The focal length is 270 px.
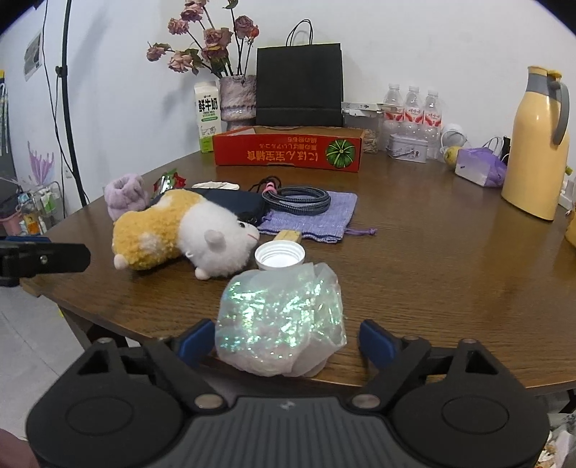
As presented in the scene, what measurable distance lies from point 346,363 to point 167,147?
112.3 cm

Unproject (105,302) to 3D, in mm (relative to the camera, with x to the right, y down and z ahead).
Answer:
(-162, 38, 195)

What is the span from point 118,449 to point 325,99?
2.596ft

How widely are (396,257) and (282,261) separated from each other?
0.375 feet

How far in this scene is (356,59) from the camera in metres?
0.640

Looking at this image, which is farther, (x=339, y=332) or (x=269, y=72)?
(x=269, y=72)

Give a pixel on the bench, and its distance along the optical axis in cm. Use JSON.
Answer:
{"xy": [432, 252], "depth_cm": 25.4}

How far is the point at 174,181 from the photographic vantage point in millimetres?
365

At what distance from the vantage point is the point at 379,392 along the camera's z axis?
6.0 cm

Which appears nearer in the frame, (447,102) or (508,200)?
(508,200)

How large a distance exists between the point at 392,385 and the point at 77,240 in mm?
419

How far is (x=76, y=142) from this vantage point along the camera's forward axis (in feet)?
3.468

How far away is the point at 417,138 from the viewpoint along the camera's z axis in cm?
65.7

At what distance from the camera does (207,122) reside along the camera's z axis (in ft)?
2.373

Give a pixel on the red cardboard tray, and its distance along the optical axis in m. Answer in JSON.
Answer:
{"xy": [288, 151], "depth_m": 0.521}

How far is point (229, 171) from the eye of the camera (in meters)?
0.537

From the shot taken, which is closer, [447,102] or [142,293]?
[142,293]

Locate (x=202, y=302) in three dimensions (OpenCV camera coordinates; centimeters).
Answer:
(-6.7, 3.3, 19.8)

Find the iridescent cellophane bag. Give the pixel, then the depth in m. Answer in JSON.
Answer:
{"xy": [283, 318], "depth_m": 0.114}

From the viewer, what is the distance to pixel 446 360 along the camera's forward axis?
8.1 centimetres
